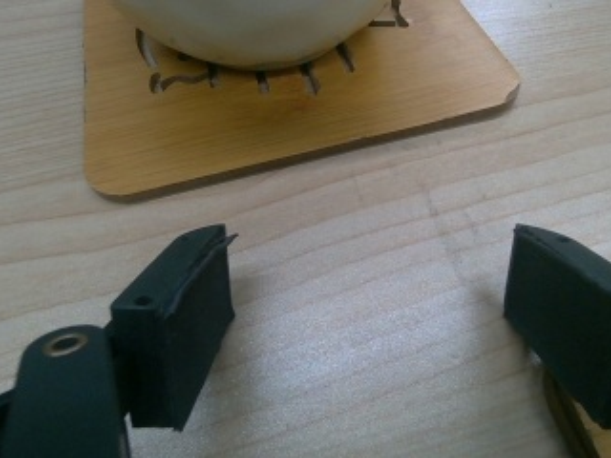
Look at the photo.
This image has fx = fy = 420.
1. Tell me the distance between the wooden coaster at 235,134 and the white bowl at 247,29. Use cm. Tell me briefly.
Close to 3.3 cm.
2. Tell me the distance between the spot at pixel 199,63 and the spot at pixel 604,331. Use cm. Tell me briefly.
Close to 13.9 cm.
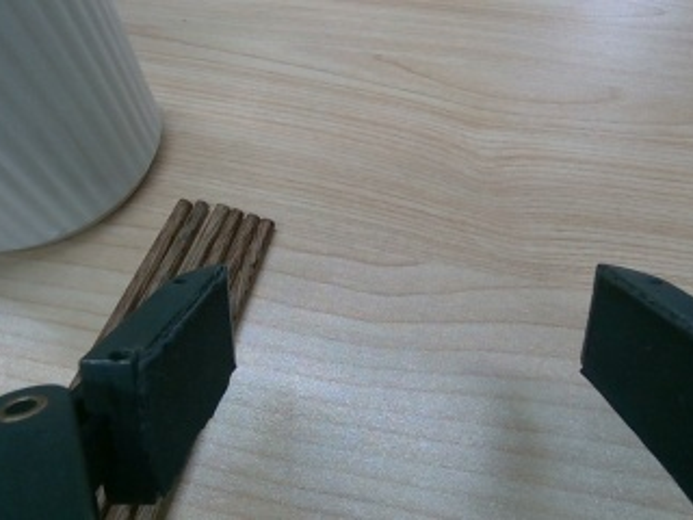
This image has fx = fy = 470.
3. Tell me the distance between the spot at pixel 369,180 and the chopsticks at 224,245. Use cm. Tell me briefly.
Close to 5.3 cm.
4. Tell me the distance between the spot at pixel 406,280 and the spot at pixel 224,94. Use cm. Tell me briefly.
Close to 10.7 cm.
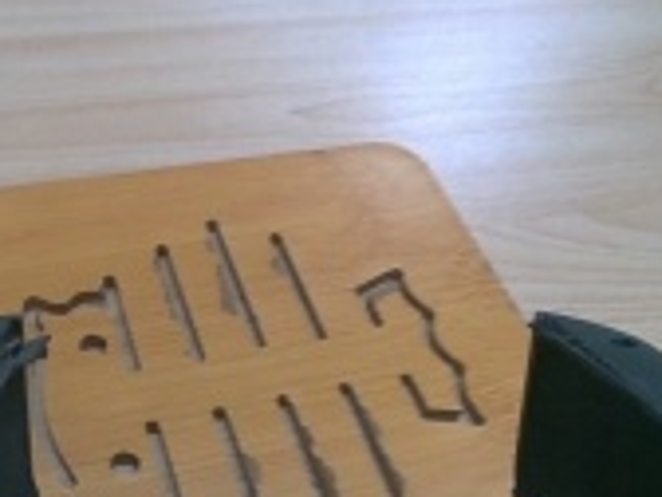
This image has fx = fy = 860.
5. Tell me the distance between the slotted wooden coaster at 242,447 and the spot at pixel 155,218. Use cm. Tell me briefly.
Close to 6.9 cm.
6. Tell me the distance between the spot at pixel 210,254 and the spot at pixel 526,136. Use cm. Tell me briefly.
Close to 11.6 cm.
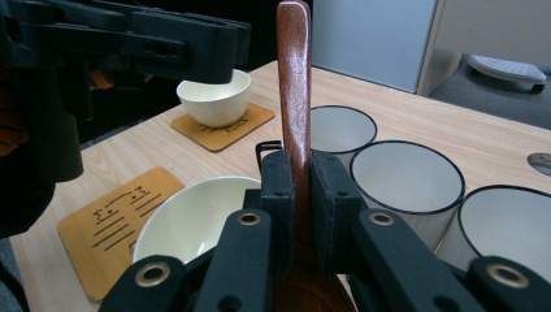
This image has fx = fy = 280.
7. Tell me the distance between the wooden spoon at 294,78 and the spot at pixel 534,142. Use cm. Tell me briefly.
Close to 45.3 cm.
8. Tell me the distance between the spot at pixel 547,196 and the spot at pixel 400,111. Use cm. Tell me briefly.
Close to 29.8 cm.
